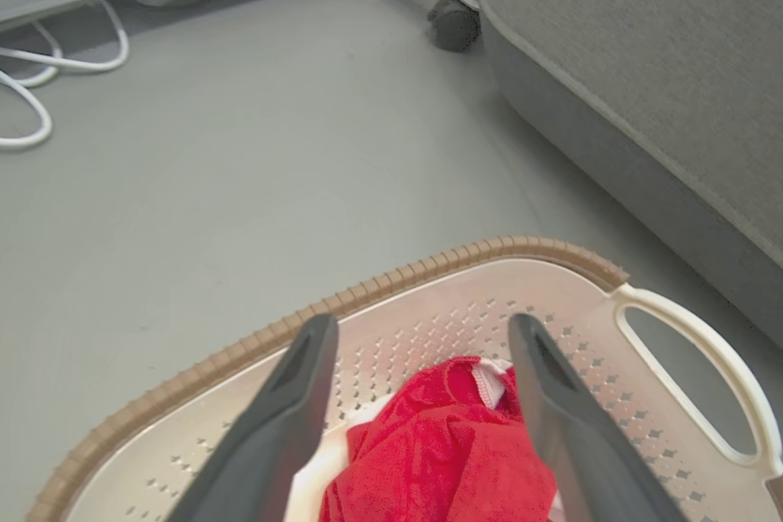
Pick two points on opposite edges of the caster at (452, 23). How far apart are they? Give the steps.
Actual size ≈ 6.2 cm
Opposite edges: (435, 6), (472, 43)
Size in the image = √((472 − 435)² + (43 − 6)²) = 52 px
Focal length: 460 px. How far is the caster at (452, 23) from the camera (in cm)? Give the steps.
Depth = focal length × actual size ÷ size in the image = 460 × 6.2 ÷ 52 = 54.8 cm
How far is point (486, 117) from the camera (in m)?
0.55
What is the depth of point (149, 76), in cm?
47.1
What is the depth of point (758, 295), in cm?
34.6
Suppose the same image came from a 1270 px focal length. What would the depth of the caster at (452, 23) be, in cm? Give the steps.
Depth = focal length × actual size ÷ size in the image = 1270 × 6.2 ÷ 52 = 151.4 cm
